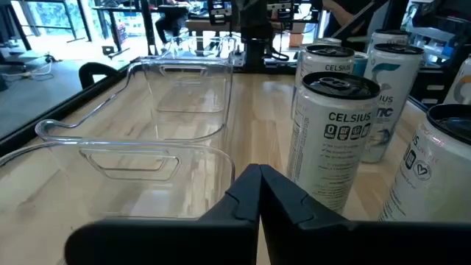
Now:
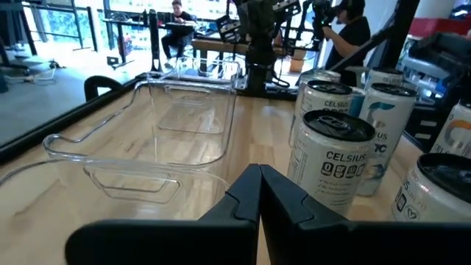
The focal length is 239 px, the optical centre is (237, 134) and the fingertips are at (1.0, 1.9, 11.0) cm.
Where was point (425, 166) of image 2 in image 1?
[436, 119]
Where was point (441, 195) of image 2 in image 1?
[455, 144]
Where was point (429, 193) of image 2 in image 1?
[441, 144]
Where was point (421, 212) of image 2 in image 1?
[432, 166]
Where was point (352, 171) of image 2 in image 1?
[357, 131]
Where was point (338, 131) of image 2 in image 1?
[340, 91]
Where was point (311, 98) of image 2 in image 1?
[311, 63]
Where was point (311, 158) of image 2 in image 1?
[313, 122]
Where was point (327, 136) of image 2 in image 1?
[328, 96]
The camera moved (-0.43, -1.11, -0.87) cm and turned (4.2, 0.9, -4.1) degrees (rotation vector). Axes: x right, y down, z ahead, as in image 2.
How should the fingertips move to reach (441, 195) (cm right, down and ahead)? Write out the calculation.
Same point in image 1: (455, 144)
Lens distortion: small
With the camera's turn undone = (455, 144) rotated by (-4.2, -0.9, 4.1) degrees = (448, 177)
Shift in y = 177 - 195 = -18 px
Pixels from centre = 177 - 134 = 43 px
Depth = (focal length * move down - pixels from centre * move ahead) / shift = (239 * (-1.11) - 43 * (-0.87)) / (-18) = (-265.29 - (-37.41)) / (-18) = -227.88 / (-18) = 12.7 cm
Right of the camera ~ 11.0 cm
Down from the camera ~ 3.3 cm
Offset = (right, down, depth) - fingertips = (11.0, 3.3, 12.7) - (1.0, 1.9, 11.0) = (10.0, 1.4, 1.7) cm
Would closing now pinch that exact spot? no
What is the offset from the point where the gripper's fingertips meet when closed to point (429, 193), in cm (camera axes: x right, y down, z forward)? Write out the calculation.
Same point in image 1: (441, 144)
Lens distortion: small
With the camera's turn undone = (441, 144) rotated by (-4.2, -0.9, 4.1) degrees = (434, 176)
Shift in y = 176 - 193 = -17 px
Pixels from centre = 176 - 134 = 42 px
Depth = (focal length * move down - pixels from centre * move ahead) / shift = (239 * (-1.11) - 42 * (-0.87)) / (-17) = (-265.29 - (-36.54)) / (-17) = -228.75 / (-17) = 13.5 cm
Right of the camera = (x - centre x) * depth / focal length = (429 - 237) * 13.5 / 239 = 10.8 cm
Down from the camera = (y - centre y) * depth / focal length = (193 - 134) * 13.5 / 239 = 3.3 cm
Offset = (right, down, depth) - fingertips = (10.8, 3.3, 13.5) - (1.0, 1.9, 11.0) = (9.8, 1.4, 2.5) cm
Would closing now pinch that exact spot? no
